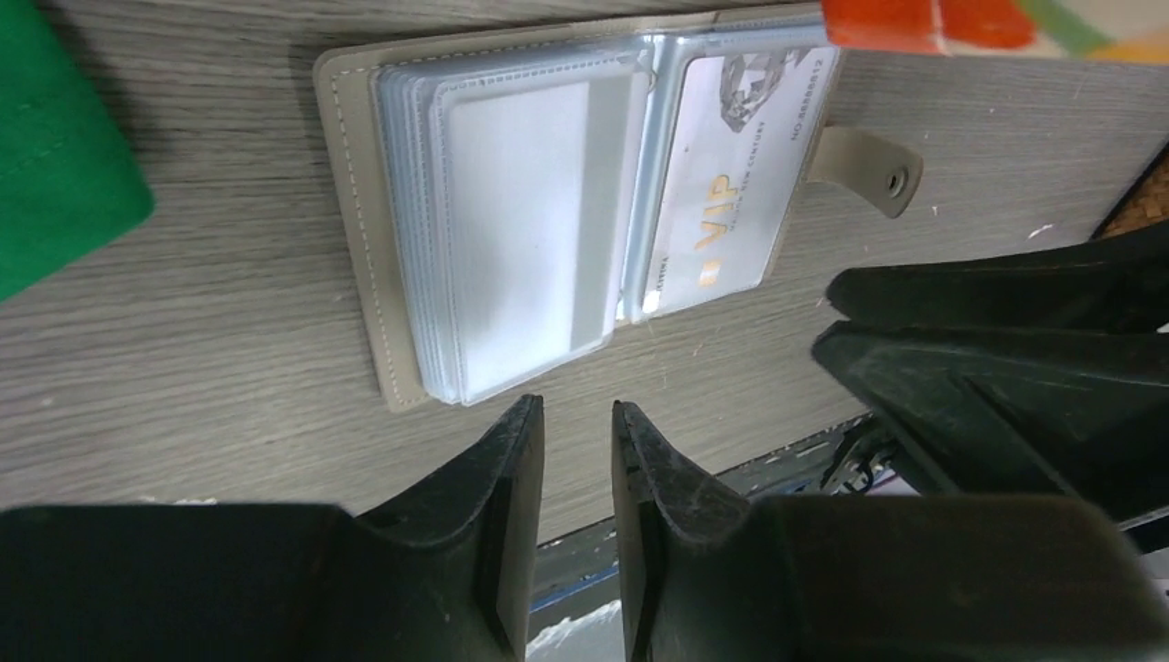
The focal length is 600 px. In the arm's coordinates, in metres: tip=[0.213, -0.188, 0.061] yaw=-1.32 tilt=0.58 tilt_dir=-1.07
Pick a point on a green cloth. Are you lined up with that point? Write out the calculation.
Green cloth: pixel (75, 193)
Spot straight below the gripper: (513, 331)
Error right in the picture ≈ -0.074 m
Error up in the picture ≈ 0.066 m
Picture right, in the arm's axes = (cos(yaw), sin(yaw)) = (cos(-1.32), sin(-1.32)) = (0.248, -0.969)
Picture up, in the arm's axes = (-sin(yaw), cos(yaw)) = (0.969, 0.248)
Move = error right × picture right + error up × picture up = -0.074 × (0.248, -0.969) + 0.066 × (0.969, 0.248) = (0.046, 0.088) m
Goal = tip + move = (0.213, -0.188) + (0.046, 0.088) = (0.259, -0.100) m
Length of the move = √(0.046² + 0.088²) = 0.099 m
Lined up (within 0.02 m)? 0.099 ≥ 0.02, so no
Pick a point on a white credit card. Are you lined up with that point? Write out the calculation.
White credit card: pixel (753, 93)
Spot straight below the gripper: (513, 331)
Error right in the picture ≈ 0.082 m
Error up in the picture ≈ 0.050 m
Picture right, in the arm's axes = (cos(yaw), sin(yaw)) = (cos(-1.32), sin(-1.32)) = (0.248, -0.969)
Picture up, in the arm's axes = (-sin(yaw), cos(yaw)) = (0.969, 0.248)
Move = error right × picture right + error up × picture up = 0.082 × (0.248, -0.969) + 0.050 × (0.969, 0.248) = (0.069, -0.067) m
Goal = tip + move = (0.213, -0.188) + (0.069, -0.067) = (0.282, -0.255) m
Length of the move = √(0.069² + (-0.067)²) = 0.096 m
Lined up (within 0.02 m)? 0.096 ≥ 0.02, so no
